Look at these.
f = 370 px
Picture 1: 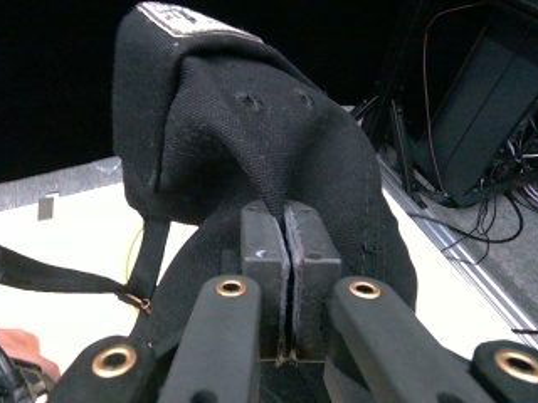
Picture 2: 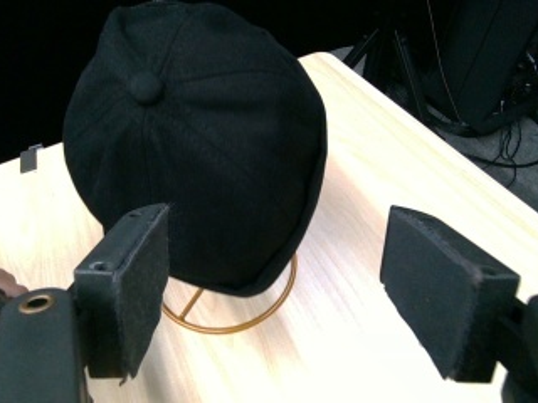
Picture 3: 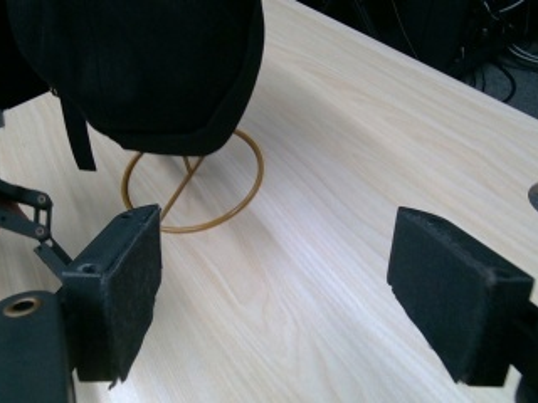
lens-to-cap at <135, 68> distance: 0.7 feet
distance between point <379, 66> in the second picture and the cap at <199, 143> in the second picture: 5.1 feet
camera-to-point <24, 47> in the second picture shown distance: 3.1 feet
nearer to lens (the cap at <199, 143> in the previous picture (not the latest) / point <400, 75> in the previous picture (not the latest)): the cap at <199, 143> in the previous picture (not the latest)
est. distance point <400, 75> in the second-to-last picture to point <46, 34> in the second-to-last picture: 4.5 feet
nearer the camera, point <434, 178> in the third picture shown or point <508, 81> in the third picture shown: point <434, 178> in the third picture shown
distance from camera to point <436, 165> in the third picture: 1.3 feet
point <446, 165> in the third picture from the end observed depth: 5.0 feet
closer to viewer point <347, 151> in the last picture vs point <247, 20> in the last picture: point <247, 20> in the last picture
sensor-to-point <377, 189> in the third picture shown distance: 1.2 feet
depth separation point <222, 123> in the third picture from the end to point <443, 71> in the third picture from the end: 4.3 feet
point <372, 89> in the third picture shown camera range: 1.5 feet
